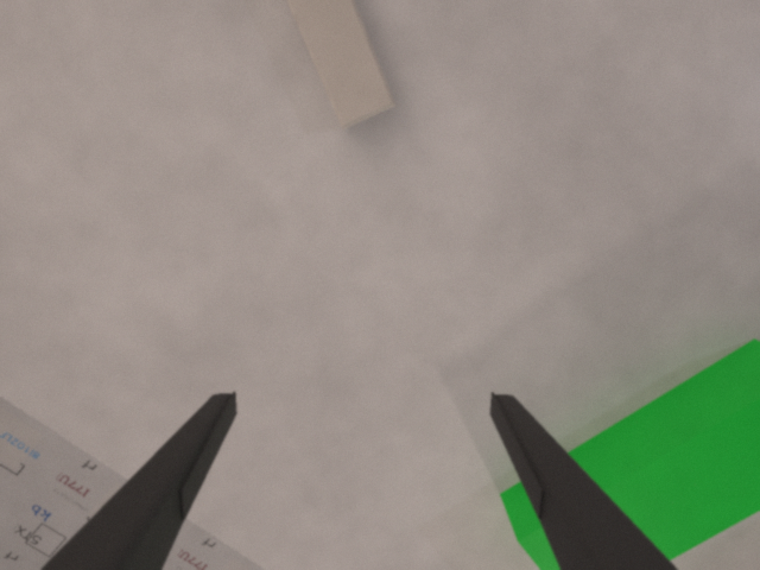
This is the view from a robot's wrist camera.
The spot at 487,111, left or right of the fingertips, and how much?
A. left 2.2 inches
B. right 2.2 inches
Answer: B. right 2.2 inches
In the left-right direction, how far is the block @ 672,462 from the fingers?
A. left 5.7 inches
B. right 5.7 inches
Answer: B. right 5.7 inches
What's the sideways correction so the jaws line up with the spot at 99,69?
A. right 4.5 inches
B. left 4.5 inches
Answer: B. left 4.5 inches
Where does the spot at 722,482 sit laterally compared with the fingertips?
A. left 6.8 inches
B. right 6.8 inches
Answer: B. right 6.8 inches
wrist cam: the block @ 672,462 above or below the jaws' center line, how far
A. up 3.3 inches
B. down 3.3 inches
Answer: B. down 3.3 inches
Would a 1.7 inches advance of the TCP along its approach vector fall short of the block @ 672,462?
A. No
B. Yes
Answer: B. Yes
Teleop check: in the wrist view, should I jog up or down to line up with the spot at 487,111, and how far?
A. down 3.0 inches
B. up 3.0 inches
Answer: B. up 3.0 inches
